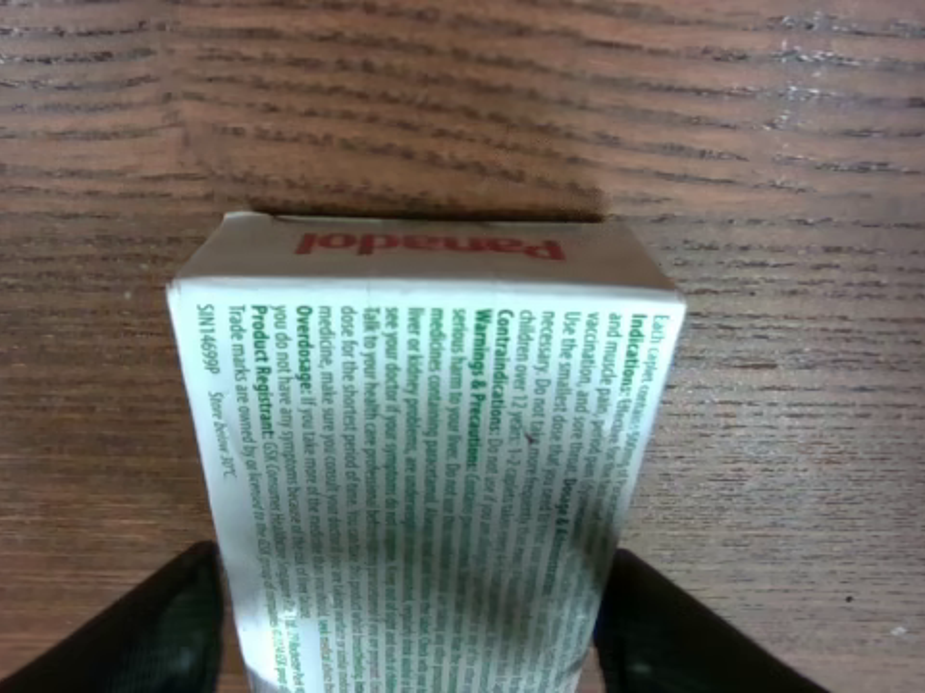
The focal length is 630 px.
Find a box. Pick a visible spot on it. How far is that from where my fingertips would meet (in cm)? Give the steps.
Where the fingertips would meet: pixel (420, 573), depth ≈ 9.5 cm
Box: pixel (424, 359), depth ≈ 6.4 cm
Ahead = object depth − fingertip depth = 6.4 − 9.5 = -3.1 cm
Right of the fingertips ≈ 0.0 cm
Down from the fingertips ≈ -3.3 cm
Distance = √(ahead² + right² + down²) = √((-3.1)² + 0.0² + (-3.3)²) = 4.5 cm
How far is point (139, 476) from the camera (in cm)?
10.3
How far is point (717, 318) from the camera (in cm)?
9.1
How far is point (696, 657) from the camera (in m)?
0.063
